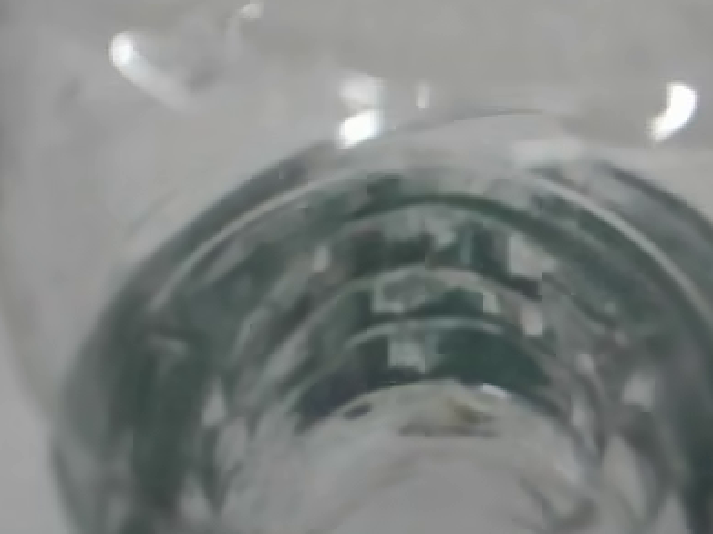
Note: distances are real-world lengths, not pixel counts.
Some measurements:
The point at 626,4 and the point at 20,400 are thirty-three centimetres apart.
The image puts the point at 61,312 at a depth of thirty-seven centimetres.
The distance from the camera to the point at 626,4 is forty-five centimetres.
The real-world distance between the point at 535,82 and the point at 609,24 is approximately five centimetres.
The camera is separated from the point at 20,400 by thirty-four centimetres.
